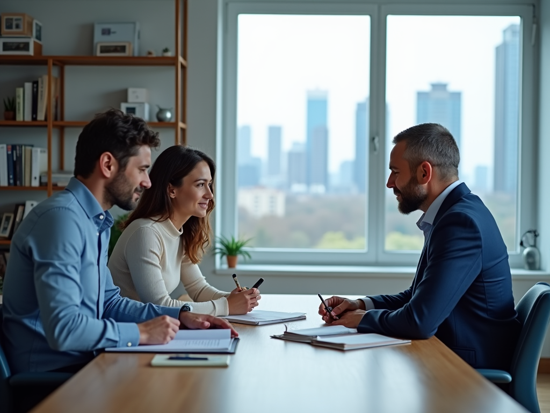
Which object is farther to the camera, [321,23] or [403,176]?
[321,23]

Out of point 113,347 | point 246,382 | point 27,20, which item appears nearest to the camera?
point 246,382

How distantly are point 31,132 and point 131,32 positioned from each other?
3.16 ft

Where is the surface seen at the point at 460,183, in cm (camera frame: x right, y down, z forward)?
(64, -8, 213)

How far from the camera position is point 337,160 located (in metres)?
4.36

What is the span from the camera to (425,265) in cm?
206

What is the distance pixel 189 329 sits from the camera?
1905mm

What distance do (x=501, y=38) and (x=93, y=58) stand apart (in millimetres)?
2763

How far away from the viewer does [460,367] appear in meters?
1.50

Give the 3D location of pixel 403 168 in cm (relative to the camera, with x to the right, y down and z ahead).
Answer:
(46, -14, 222)

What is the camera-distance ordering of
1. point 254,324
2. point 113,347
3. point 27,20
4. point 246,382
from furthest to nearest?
point 27,20, point 254,324, point 113,347, point 246,382

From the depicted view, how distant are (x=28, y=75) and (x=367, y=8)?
7.68ft

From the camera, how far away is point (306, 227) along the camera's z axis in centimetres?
438

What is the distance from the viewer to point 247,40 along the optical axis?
14.2ft

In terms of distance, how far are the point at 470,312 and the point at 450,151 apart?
584mm

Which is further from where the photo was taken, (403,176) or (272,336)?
(403,176)

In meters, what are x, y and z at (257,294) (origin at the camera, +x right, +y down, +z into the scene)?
(-0.06, 0.32, 2.21)

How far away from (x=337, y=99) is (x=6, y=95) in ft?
7.43

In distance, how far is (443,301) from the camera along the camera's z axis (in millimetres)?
1817

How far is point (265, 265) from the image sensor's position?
13.9ft

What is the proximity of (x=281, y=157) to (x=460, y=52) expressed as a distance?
145 cm

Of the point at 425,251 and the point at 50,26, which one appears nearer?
the point at 425,251

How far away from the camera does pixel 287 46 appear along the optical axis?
4340 mm
